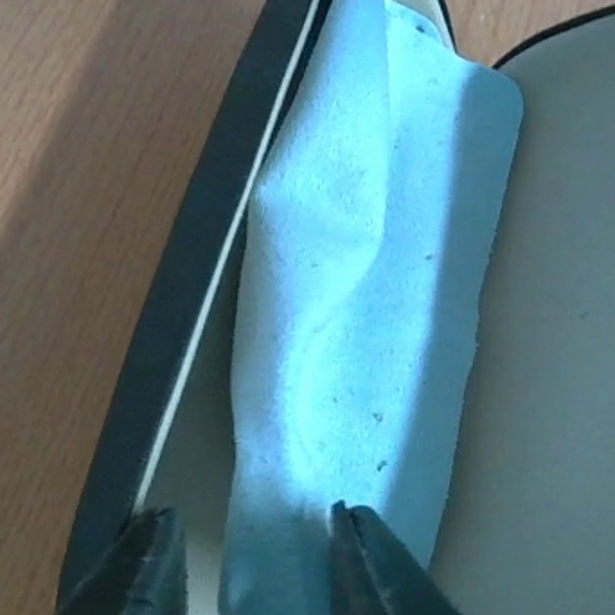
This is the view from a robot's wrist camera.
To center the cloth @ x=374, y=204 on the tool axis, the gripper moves 0.7 inches to the right and 1.5 inches up.
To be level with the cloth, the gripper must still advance 1.5 inches.
